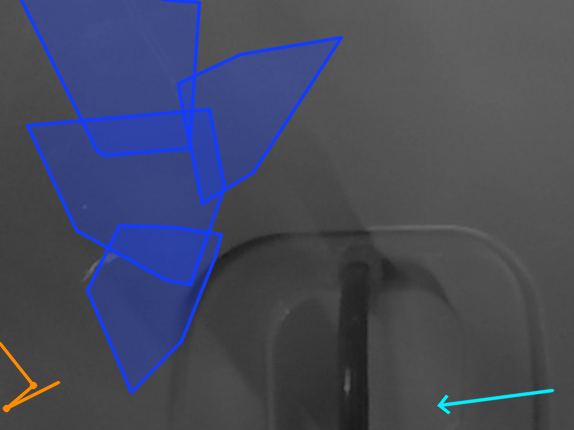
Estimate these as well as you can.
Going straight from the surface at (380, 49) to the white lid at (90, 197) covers seven centimetres.
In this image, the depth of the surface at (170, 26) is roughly sixteen centimetres.
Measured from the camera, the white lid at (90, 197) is sixteen centimetres away.
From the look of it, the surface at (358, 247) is sixteen centimetres from the camera.
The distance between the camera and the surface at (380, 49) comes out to sixteen centimetres.
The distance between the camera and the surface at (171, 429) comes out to seventeen centimetres.
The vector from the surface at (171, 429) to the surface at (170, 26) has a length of nine centimetres.
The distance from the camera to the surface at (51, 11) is sixteen centimetres.
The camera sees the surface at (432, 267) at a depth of seventeen centimetres.
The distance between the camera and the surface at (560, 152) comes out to sixteen centimetres.
